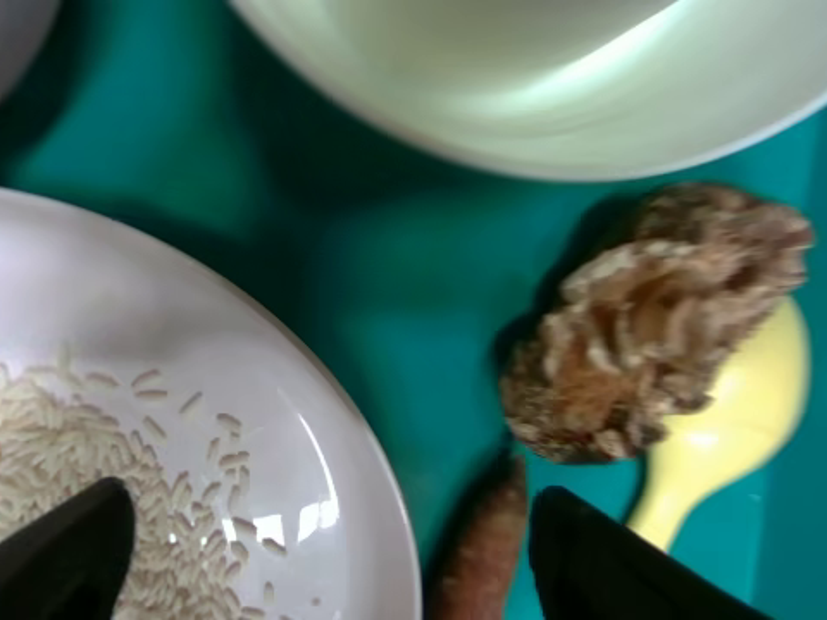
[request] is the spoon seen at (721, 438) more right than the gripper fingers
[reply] Yes
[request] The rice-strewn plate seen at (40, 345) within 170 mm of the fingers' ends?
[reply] Yes
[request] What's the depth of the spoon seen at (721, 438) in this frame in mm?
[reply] Approximately 128 mm
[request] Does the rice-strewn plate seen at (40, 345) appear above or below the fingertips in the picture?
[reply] Above
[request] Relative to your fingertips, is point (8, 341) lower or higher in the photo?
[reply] Higher
